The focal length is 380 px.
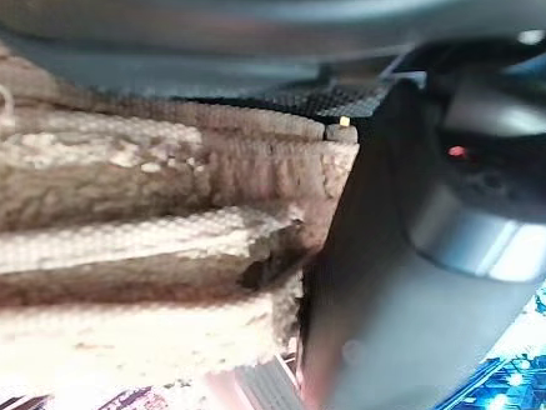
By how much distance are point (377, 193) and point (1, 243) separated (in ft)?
0.242

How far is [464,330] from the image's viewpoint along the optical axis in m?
0.070

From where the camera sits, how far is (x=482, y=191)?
0.055 meters

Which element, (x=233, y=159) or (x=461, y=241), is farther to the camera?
(x=233, y=159)

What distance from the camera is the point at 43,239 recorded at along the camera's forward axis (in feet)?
0.256

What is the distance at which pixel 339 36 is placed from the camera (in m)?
0.059

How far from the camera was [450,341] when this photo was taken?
7.2 cm

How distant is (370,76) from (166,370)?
77 millimetres

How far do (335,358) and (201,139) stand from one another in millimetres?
59

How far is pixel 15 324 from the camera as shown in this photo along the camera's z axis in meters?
0.075

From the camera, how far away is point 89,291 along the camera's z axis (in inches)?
3.23

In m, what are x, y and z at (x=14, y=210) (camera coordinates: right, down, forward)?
(-0.054, 0.001, 0.079)

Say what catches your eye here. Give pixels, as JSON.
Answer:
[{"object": "cloth", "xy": [44, 256]}]

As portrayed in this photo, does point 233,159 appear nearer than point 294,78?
No

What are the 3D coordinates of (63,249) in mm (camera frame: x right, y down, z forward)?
(-44, 9, 79)

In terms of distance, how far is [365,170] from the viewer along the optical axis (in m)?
0.070

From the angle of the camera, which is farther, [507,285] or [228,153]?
[228,153]

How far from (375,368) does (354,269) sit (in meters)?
0.024
